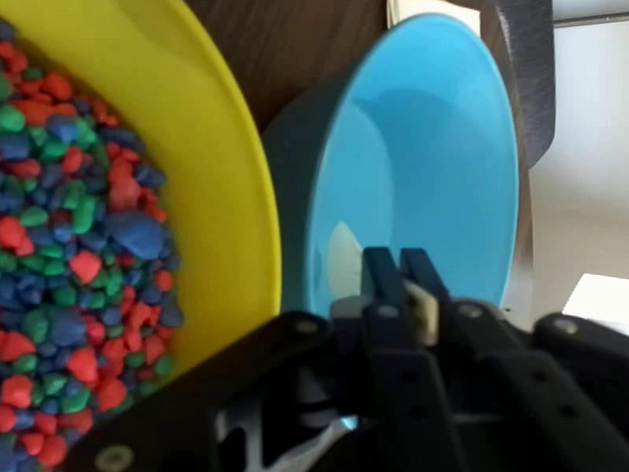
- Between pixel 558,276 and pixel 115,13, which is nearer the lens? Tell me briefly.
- Of pixel 115,13 and pixel 558,276, the shallower in depth is pixel 115,13.
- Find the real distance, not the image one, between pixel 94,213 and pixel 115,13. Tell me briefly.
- The distance separating pixel 94,213 and pixel 115,13 is roughly 4.8 cm.
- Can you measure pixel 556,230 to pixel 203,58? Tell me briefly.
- From pixel 556,230 to pixel 203,58 it is 168.4 cm.
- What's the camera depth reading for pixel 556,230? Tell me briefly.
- The distance from the camera to pixel 556,230 is 166.3 cm.
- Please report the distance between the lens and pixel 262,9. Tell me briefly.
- The distance from the camera to pixel 262,9 is 23.7 cm.
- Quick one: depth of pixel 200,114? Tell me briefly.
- From the viewpoint of this photo, pixel 200,114 is 14.5 cm away.
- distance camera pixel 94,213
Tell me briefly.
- The distance from the camera to pixel 94,213 is 14.1 cm.
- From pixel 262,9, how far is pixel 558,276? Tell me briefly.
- The real-world distance between pixel 262,9 and pixel 558,276 is approximately 146.4 cm.
